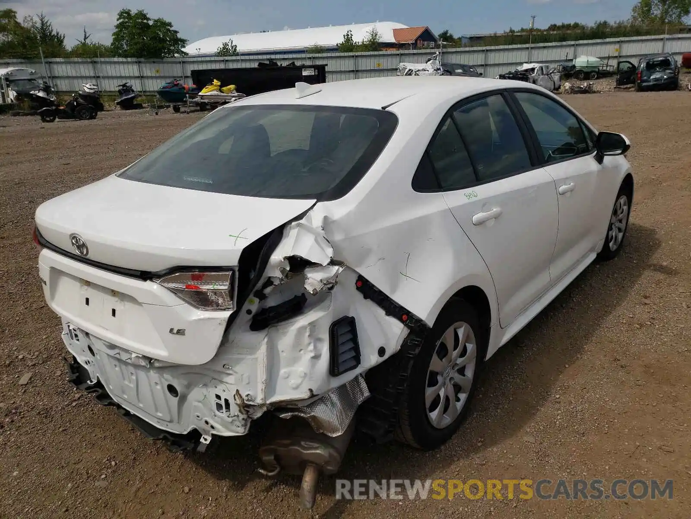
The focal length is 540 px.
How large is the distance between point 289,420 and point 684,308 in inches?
128

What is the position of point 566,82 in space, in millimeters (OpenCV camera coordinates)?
(11918, -9499, 29125)

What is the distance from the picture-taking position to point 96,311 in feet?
7.47

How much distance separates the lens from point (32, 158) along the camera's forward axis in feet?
35.4

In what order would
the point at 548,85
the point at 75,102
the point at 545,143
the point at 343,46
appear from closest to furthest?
the point at 545,143
the point at 75,102
the point at 548,85
the point at 343,46

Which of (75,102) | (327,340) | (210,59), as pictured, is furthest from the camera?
(210,59)

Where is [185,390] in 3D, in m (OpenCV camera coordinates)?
(-0.64, 0.52, 2.15)

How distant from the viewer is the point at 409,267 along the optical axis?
7.59 ft

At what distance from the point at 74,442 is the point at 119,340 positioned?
3.41 ft

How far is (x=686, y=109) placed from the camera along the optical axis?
16750 mm

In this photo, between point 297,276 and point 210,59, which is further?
point 210,59

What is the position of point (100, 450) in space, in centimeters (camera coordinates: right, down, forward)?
(-126, 98, 277)

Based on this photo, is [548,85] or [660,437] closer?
[660,437]

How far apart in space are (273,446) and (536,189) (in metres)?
2.06

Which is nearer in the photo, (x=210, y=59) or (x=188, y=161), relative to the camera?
(x=188, y=161)

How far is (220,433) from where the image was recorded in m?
2.14

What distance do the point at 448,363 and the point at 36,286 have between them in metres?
3.74

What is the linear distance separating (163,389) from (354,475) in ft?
3.30

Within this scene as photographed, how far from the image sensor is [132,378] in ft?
7.52

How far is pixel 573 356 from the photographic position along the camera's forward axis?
11.5 feet

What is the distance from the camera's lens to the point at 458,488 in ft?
8.22

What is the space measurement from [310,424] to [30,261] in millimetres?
4203

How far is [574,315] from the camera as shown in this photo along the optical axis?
4062 mm
